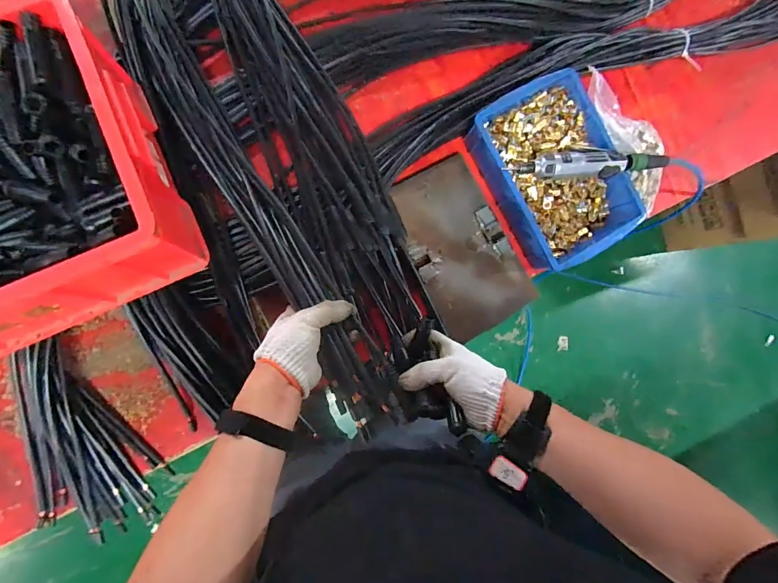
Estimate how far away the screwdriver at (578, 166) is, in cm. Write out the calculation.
Opposite edges: (518, 164), (670, 164)
Actual span parallel to the image plane ~ 25.0 cm
Apparent span = 670 - 518 = 152 px
Focal length ~ 380 px
Distance = focal length * actual span / apparent span = 380 * 25.0 / 152 = 62.5 cm
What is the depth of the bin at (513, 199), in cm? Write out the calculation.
Opposite edges: (510, 91), (595, 256)
Actual span parallel to the image plane ~ 31.9 cm
Apparent span = sqrt((595 - 510)**2 + (256 - 91)**2) = 186 px
Distance = focal length * actual span / apparent span = 380 * 31.9 / 186 = 65.2 cm
